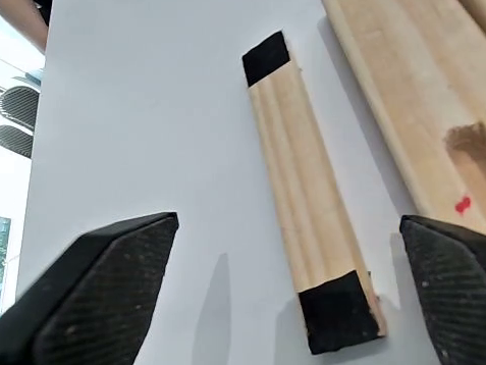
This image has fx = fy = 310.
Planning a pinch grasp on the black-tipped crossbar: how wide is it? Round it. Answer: 3 centimeters
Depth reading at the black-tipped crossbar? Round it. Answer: 12 centimeters
